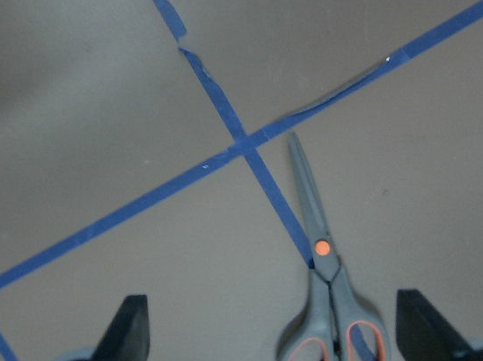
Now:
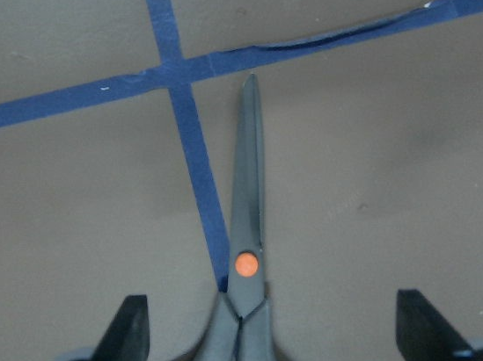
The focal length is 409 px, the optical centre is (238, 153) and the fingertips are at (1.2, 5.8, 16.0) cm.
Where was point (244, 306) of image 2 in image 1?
[328, 273]
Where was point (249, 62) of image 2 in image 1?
[288, 125]
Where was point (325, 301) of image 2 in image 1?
[379, 257]
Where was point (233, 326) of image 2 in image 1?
[325, 288]
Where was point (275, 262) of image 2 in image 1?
[339, 241]
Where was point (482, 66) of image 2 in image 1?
[435, 84]
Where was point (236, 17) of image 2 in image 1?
[272, 101]
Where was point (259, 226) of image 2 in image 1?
[323, 222]
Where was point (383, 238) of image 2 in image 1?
[404, 207]
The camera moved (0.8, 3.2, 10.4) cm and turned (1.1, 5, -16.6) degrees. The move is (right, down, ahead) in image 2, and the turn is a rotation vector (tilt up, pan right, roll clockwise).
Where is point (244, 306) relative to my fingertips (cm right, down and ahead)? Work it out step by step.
Match in image 1: (328, 273)
Lens distortion: small
Without the rotation = (328, 273) rotated by (-1.1, -5, 16.6) degrees = (253, 296)
Parallax in y = 296 − 306 = -10 px
Pixels from centre = 296 − 153 = 143 px
Depth = (focal length × move down − pixels from centre × move ahead) / parallax = (409 × 3.2 − 143 × 10.4) / (-10) = (1308.8 − 1487.2) / (-10) = -178.4 / (-10) = 17.8 cm
Right of the camera = (x − centre x) × depth / focal length = (244 − 238) × 17.8 / 409 = 0.3 cm
Down from the camera = (y − centre y) × depth / focal length = (306 − 153) × 17.8 / 409 = 6.7 cm
Offset = (right, down, depth) − fingertips = (0.3, 6.7, 17.8) − (1.2, 5.8, 16.0) = (-0.9, 0.9, 1.8) cm
Would the fingertips close on that exact spot? no
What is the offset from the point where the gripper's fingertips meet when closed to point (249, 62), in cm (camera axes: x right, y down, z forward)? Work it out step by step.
Match in image 1: (288, 125)
Lens distortion: small
Without the rotation = (288, 125) rotated by (-1.1, -5, 16.6) degrees = (257, 143)
Parallax in y = 143 − 62 = 81 px
Pixels from centre = 143 − 153 = -10 px
Depth = (focal length × move down − pixels from centre × move ahead) / parallax = (409 × 3.2 − (-10) × 10.4) / 81 = (1308.8 − (-104)) / 81 = 1412.8 / 81 = 17.4 cm
Right of the camera = (x − centre x) × depth / focal length = (249 − 238) × 17.4 / 409 = 0.5 cm
Down from the camera = (y − centre y) × depth / focal length = (62 − 153) × 17.4 / 409 = -3.9 cm
Offset = (right, down, depth) − fingertips = (0.5, -3.9, 17.4) − (1.2, 5.8, 16.0) = (-0.7, -9.7, 1.4) cm
Would the fingertips close on that exact spot? no
